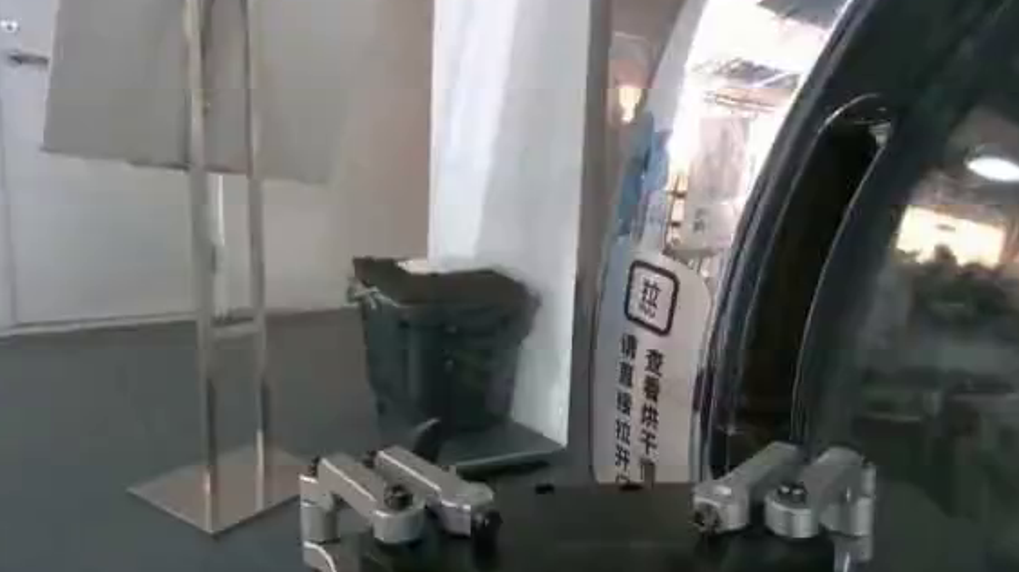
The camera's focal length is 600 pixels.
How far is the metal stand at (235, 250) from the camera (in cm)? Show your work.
True size ≈ 97.0 cm
Edge pixels: (211, 533), (256, 17)
Size in the image = √((256 − 211)² + (533 − 17)²) = 518 px
Distance = focal length × true size / size in the image = 600 × 97.0 / 518 = 112.4 cm
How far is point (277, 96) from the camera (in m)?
1.225
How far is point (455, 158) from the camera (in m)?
1.852
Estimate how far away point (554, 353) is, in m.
1.511
